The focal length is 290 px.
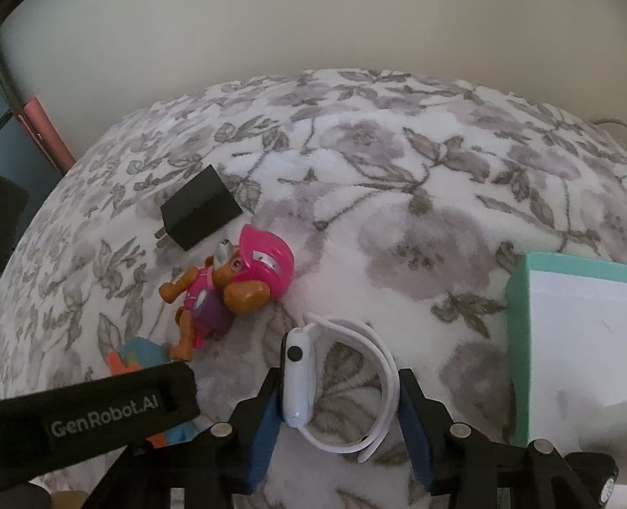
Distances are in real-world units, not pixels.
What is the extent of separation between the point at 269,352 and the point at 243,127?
0.251m

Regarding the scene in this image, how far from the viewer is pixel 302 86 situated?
0.328 metres

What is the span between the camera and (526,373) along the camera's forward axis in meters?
0.079

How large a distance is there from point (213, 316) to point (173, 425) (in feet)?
0.241

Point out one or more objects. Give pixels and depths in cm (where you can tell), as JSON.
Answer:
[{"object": "white smartwatch", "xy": [333, 385], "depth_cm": 12.1}, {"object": "teal-rimmed white box", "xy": [614, 354]}]

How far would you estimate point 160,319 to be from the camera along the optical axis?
167mm

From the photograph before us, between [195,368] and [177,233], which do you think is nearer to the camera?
[195,368]

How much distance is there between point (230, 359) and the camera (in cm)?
14.0

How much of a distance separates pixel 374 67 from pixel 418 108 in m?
0.157

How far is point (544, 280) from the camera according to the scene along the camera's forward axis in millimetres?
110

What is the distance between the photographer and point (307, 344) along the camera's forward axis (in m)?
0.104

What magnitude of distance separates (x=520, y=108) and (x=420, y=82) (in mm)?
119

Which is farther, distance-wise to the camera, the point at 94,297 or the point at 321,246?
the point at 94,297

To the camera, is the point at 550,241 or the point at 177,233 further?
the point at 177,233

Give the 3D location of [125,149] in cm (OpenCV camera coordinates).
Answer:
(-31.9, -19.0, 39.5)

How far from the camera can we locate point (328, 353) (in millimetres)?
131

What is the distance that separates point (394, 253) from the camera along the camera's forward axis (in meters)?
0.154

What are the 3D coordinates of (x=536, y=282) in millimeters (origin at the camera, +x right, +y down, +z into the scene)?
(111, 9, 113)
